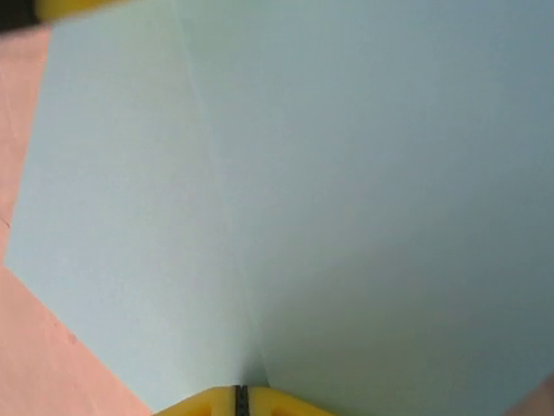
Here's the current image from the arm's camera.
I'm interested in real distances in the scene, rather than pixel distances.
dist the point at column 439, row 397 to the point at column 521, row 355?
1.4 cm
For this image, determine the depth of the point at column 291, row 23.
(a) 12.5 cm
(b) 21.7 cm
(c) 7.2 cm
c
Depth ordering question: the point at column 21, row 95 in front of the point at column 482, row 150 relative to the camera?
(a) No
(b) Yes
a
